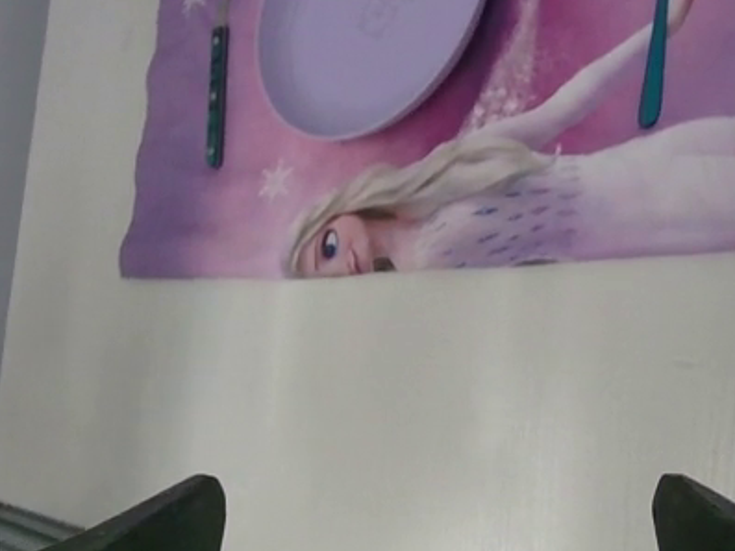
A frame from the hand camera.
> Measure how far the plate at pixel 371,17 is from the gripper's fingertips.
about 43.8 centimeters
